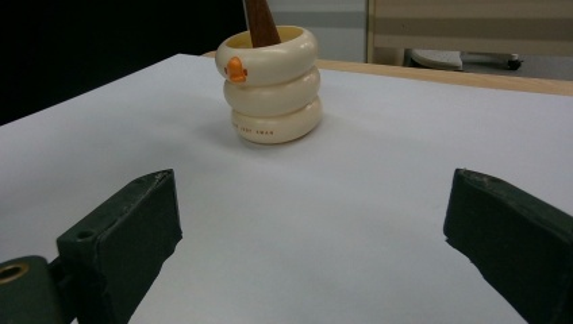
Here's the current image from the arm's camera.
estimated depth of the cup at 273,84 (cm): 27
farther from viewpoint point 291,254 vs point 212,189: point 212,189
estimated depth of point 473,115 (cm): 31
